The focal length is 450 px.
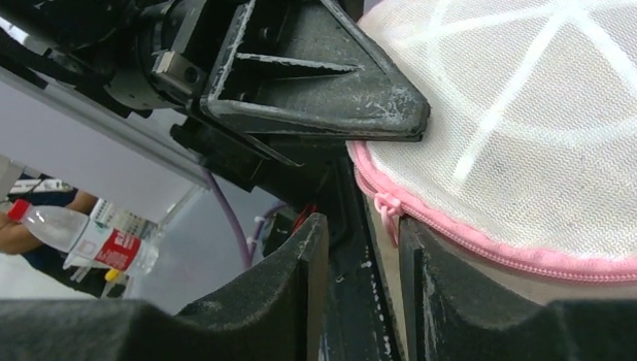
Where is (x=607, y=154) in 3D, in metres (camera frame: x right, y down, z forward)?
(0.074, -0.007, 0.106)

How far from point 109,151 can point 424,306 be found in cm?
94.8

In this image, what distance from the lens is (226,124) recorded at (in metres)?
0.180

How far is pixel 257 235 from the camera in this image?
542 mm

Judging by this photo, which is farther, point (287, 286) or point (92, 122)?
point (92, 122)

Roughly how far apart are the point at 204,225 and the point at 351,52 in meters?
0.619

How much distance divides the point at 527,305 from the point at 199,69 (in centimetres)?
14.8

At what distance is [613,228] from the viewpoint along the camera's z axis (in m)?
0.098

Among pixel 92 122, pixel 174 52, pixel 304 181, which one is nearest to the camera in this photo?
pixel 174 52

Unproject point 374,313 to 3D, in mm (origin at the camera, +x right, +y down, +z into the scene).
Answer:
(42, 98, 330)

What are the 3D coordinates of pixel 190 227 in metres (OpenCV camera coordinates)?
(-0.215, 0.079, 0.786)

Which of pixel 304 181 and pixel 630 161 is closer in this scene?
pixel 630 161

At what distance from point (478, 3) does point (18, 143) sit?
98.9cm

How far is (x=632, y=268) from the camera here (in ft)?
0.308

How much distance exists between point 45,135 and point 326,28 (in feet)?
2.869

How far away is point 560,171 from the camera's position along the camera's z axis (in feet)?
0.365

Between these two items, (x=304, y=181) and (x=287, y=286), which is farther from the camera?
(x=304, y=181)

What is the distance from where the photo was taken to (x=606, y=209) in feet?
0.331

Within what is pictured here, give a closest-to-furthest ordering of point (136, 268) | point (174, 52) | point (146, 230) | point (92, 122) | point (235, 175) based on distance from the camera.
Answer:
point (174, 52), point (235, 175), point (92, 122), point (136, 268), point (146, 230)

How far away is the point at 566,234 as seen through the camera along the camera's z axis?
0.342ft

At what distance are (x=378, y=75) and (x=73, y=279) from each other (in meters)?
1.794

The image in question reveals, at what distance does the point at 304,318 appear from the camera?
3.55 inches

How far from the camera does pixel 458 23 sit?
0.481 feet
